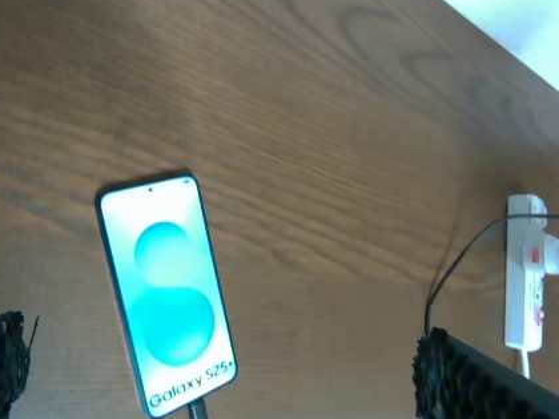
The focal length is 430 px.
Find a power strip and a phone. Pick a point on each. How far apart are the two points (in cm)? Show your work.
Power strip: pixel (525, 281), depth ≈ 55.5 cm
Phone: pixel (152, 216), depth ≈ 29.3 cm
Offset in the image plane ≈ 44.9 cm
Depth offset = 55.5 - 29.3 = 26.2 cm
Total distance = √(offset in the image plane² + depth offset²) = √(44.9² + 26.2²) = 52.0 cm
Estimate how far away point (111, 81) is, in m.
0.291
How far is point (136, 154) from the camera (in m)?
0.298
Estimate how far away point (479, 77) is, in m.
0.569
